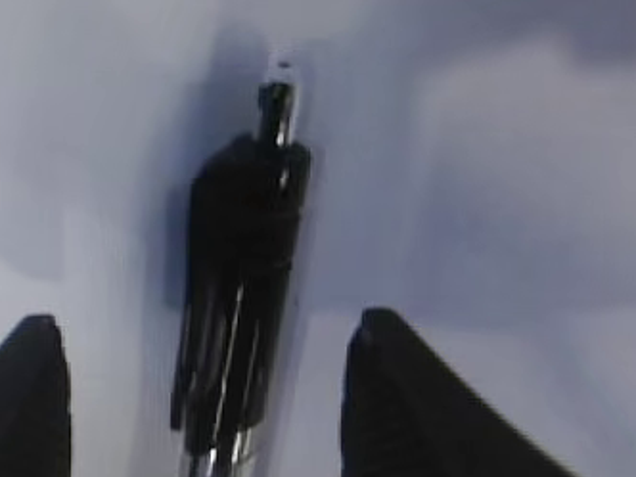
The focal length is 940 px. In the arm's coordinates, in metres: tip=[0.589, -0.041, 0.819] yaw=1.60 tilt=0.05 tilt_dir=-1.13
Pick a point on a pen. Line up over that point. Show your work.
Pen: at (248, 196)
Going straight down, the gripper lands at: (204, 285)
Gap right in the picture ≈ 0.006 m
Gap up in the picture ≈ 0.013 m
Picture right, in the arm's axes = (cos(yaw), sin(yaw)) = (cos(1.60), sin(1.60)) = (-0.029, 1.000)
Picture up, in the arm's axes = (-sin(yaw), cos(yaw)) = (-1.000, -0.029)
Move = gap right * picture right + gap up * picture up = 0.006 * (-0.029, 1.000) + 0.013 * (-1.000, -0.029) = (-0.013, 0.006) m
New position = tip + move = (0.589, -0.041) + (-0.013, 0.006) = (0.576, -0.035) m
Distance to move = sqrt((-0.013)^2 + 0.006^2) = 0.014 m
Already lined up (within 0.02 m)? 0.014 < 0.02, so yes
